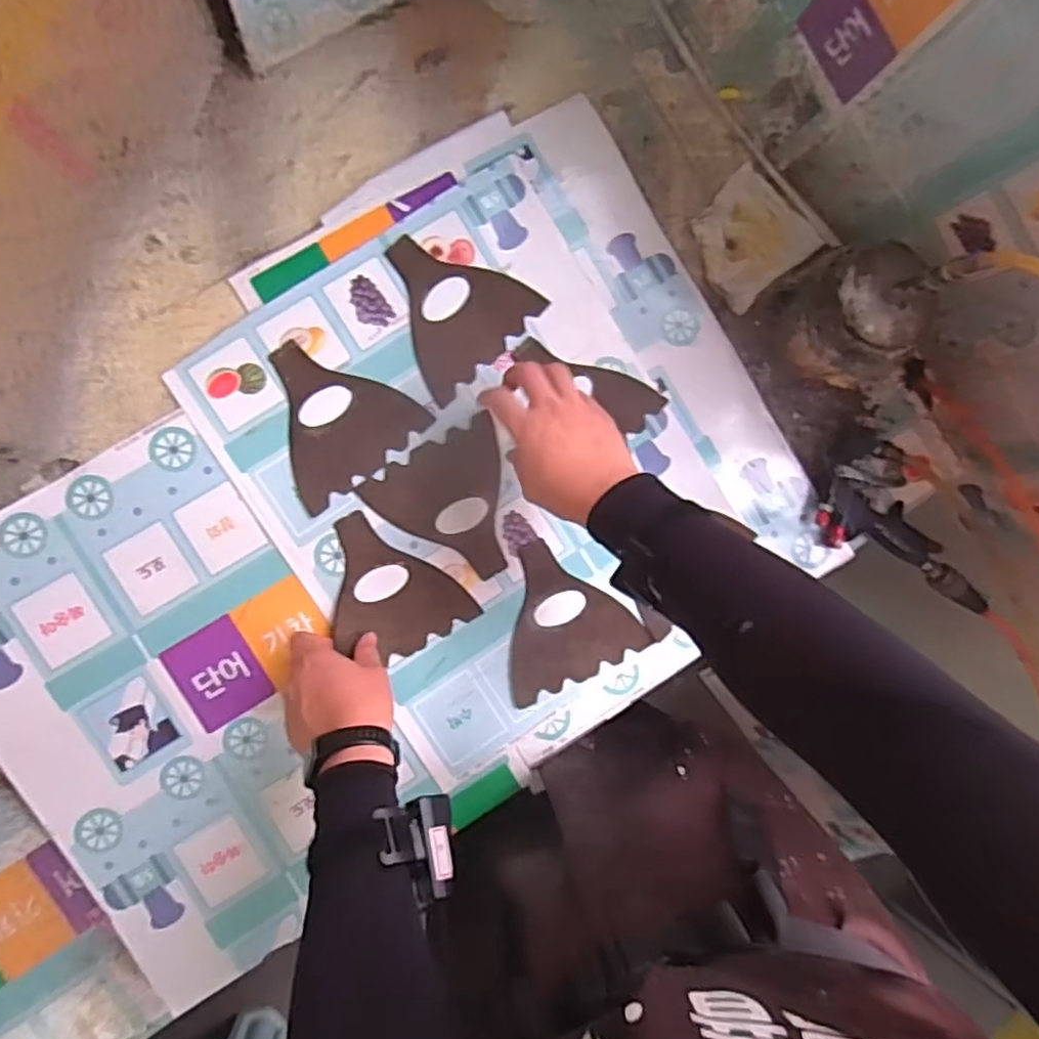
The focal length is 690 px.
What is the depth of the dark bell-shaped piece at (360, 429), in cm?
61.3
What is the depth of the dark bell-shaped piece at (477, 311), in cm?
62.7
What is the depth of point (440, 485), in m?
0.629
